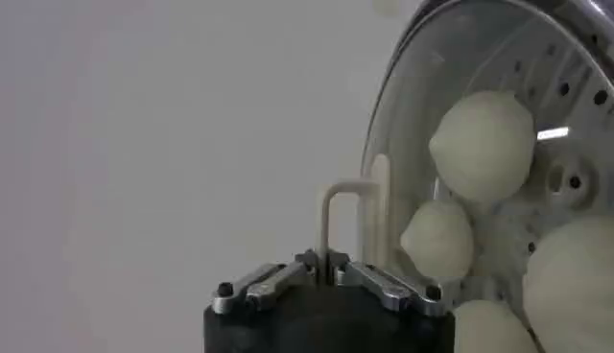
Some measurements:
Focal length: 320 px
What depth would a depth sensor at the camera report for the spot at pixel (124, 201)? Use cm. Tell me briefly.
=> About 48.9 cm.
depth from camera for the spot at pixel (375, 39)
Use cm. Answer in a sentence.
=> It's about 47.6 cm away.
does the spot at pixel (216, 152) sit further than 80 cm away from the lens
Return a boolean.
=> false
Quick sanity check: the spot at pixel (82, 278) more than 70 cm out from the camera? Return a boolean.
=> false
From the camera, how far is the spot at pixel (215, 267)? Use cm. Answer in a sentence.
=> I'd say 50.9 cm.
